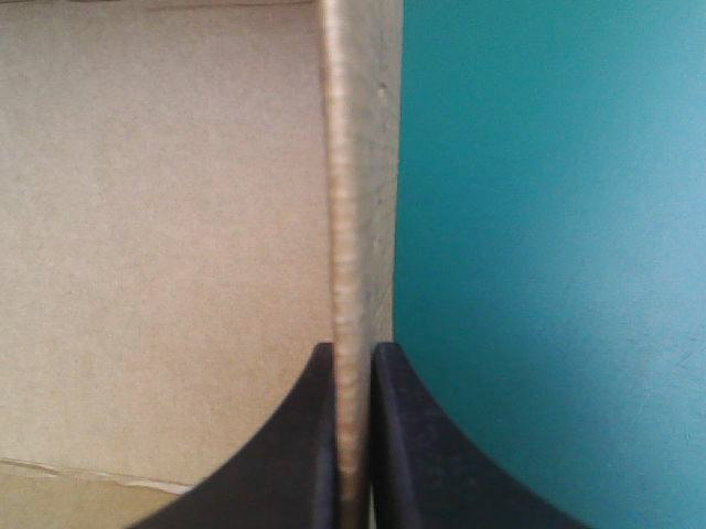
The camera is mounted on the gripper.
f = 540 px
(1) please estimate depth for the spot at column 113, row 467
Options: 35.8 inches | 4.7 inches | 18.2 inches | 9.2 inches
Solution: 9.2 inches
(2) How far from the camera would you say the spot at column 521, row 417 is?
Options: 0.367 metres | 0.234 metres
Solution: 0.367 metres
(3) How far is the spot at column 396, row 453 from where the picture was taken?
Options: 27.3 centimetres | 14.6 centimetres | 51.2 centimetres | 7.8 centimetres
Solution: 7.8 centimetres
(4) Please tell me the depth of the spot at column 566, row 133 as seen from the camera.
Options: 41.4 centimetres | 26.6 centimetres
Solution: 41.4 centimetres
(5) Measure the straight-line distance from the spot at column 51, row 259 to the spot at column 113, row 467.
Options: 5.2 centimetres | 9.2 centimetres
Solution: 9.2 centimetres
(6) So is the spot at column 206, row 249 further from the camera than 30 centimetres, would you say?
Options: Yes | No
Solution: No
